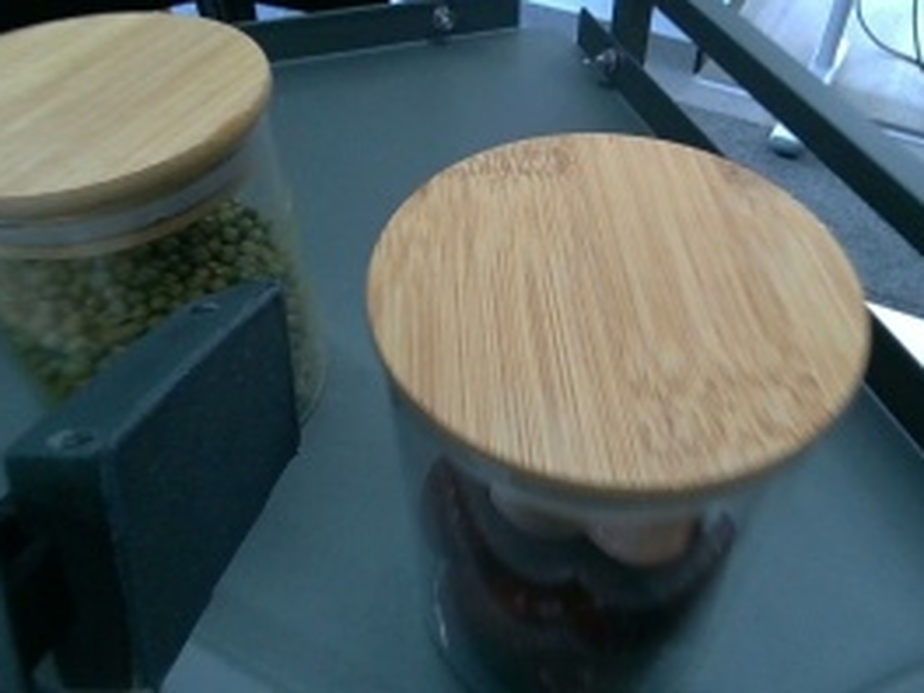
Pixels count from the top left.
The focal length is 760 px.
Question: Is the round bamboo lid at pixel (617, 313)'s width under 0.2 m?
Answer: Yes

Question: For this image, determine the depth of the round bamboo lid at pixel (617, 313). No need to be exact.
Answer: Approximately 0.10 m

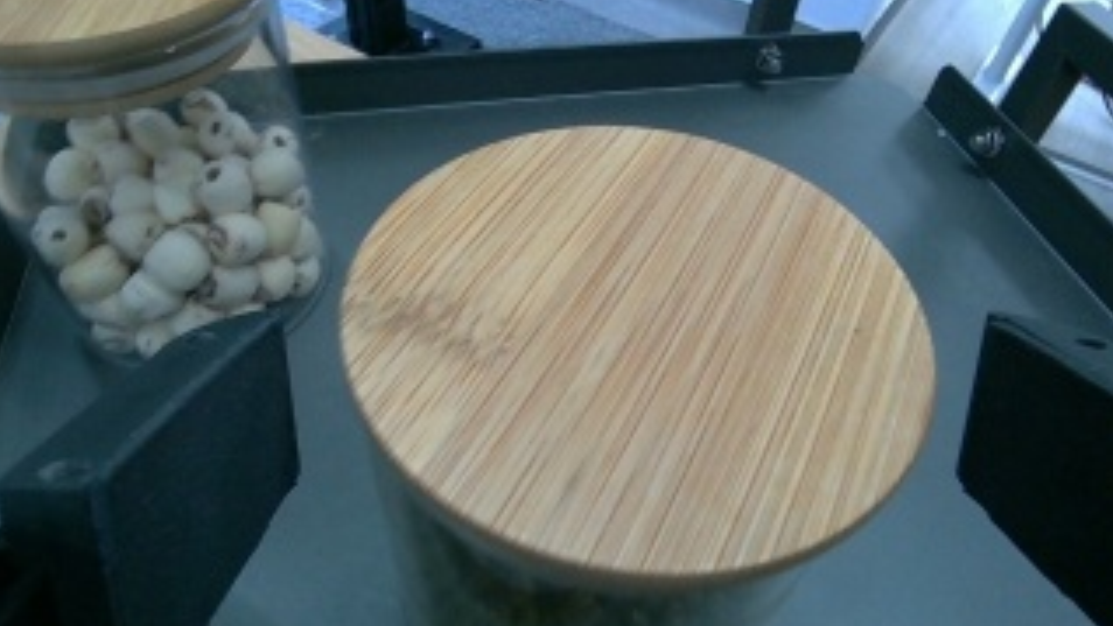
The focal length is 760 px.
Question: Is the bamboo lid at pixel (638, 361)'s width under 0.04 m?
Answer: No

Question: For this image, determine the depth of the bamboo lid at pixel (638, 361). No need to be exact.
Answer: Approximately 0.08 m

